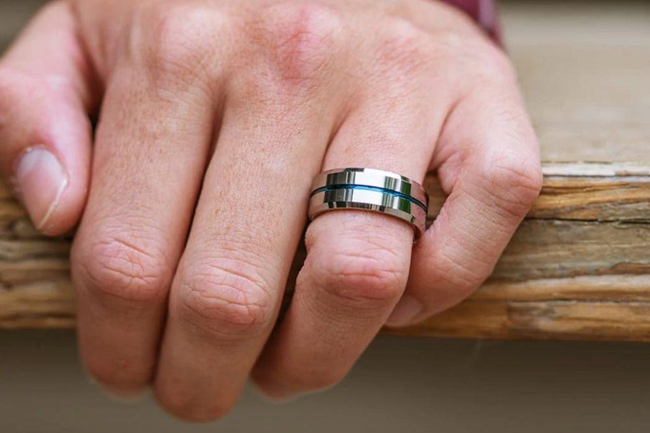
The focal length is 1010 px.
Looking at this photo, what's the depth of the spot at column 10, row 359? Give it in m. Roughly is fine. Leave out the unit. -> 0.25
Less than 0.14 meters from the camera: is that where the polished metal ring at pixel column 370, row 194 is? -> No.
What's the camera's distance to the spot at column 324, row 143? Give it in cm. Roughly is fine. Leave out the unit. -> 21
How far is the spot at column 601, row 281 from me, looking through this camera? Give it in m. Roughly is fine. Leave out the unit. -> 0.21
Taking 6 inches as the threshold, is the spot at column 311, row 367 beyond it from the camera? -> Yes.
